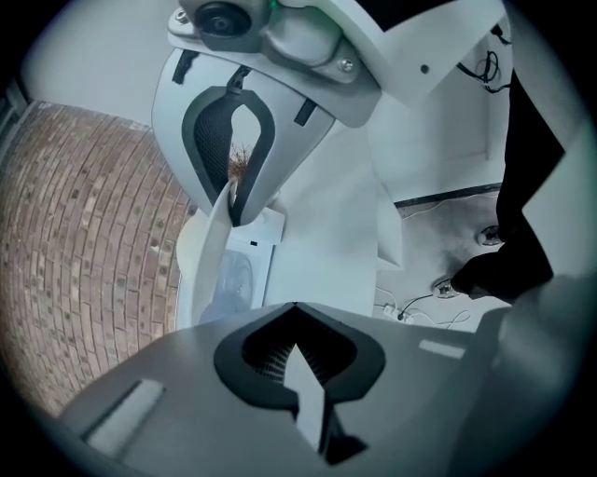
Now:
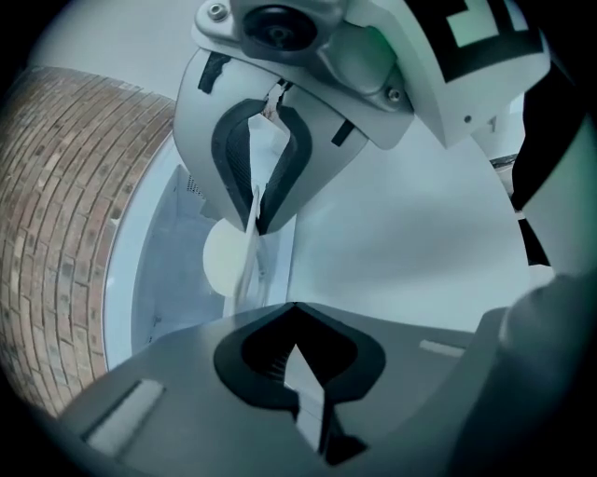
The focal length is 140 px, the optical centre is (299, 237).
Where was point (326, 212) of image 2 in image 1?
[286, 258]
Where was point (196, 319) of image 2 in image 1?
[213, 309]
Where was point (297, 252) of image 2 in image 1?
[270, 277]
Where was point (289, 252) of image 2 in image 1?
[265, 279]
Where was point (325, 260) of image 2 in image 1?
[281, 287]
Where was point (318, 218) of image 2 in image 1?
[282, 260]
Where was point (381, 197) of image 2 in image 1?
[310, 260]
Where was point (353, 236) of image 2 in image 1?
[294, 278]
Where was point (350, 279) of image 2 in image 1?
[289, 300]
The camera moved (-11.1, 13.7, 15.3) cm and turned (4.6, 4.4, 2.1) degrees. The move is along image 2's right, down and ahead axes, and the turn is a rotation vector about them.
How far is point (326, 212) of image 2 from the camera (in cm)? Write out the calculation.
Same point in image 1: (286, 258)
Lens distortion: small
Without the rotation = (286, 258) rotated by (-4.6, -4.4, -2.1) degrees = (276, 271)
Shift in y = 271 - 212 = 59 px
Pixels from centre = 271 - 237 = 34 px
Depth = (focal length × move down - pixels from centre × move ahead) / shift = (140 × 13.7 - 34 × 15.3) / 59 = (1918 - 520.2) / 59 = 1397.8 / 59 = 23.7 cm
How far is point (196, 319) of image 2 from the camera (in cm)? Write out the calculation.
Same point in image 1: (213, 309)
Lens distortion: too large to triangulate
Estimated depth ≈ 29.0 cm
